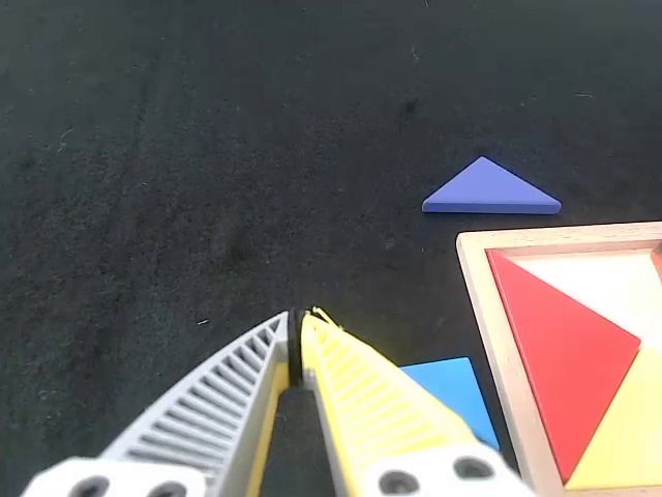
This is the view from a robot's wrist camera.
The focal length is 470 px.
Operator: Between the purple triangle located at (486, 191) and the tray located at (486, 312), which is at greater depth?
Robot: That's the purple triangle.
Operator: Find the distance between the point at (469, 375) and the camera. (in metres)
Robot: It's roughly 0.171m from the lens.
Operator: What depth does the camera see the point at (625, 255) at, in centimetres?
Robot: Looks like 21.4cm.
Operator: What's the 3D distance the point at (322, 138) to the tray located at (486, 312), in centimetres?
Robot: Around 13.1cm.
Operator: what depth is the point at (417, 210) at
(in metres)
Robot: It's 0.233m away.
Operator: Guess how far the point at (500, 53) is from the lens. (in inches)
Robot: Roughly 12.3in from the viewpoint.
